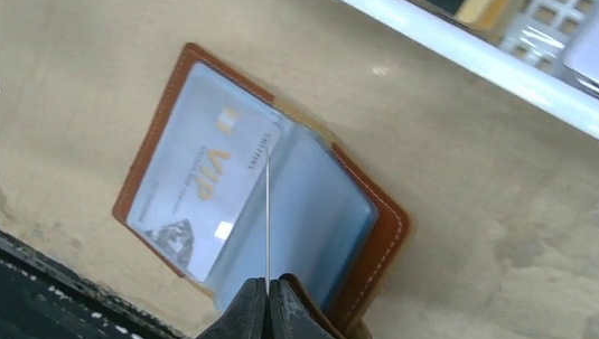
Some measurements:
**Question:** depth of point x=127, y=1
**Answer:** about 25.5 centimetres

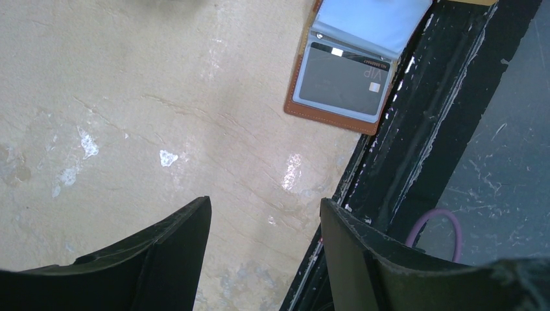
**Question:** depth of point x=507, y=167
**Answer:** about 33.8 centimetres

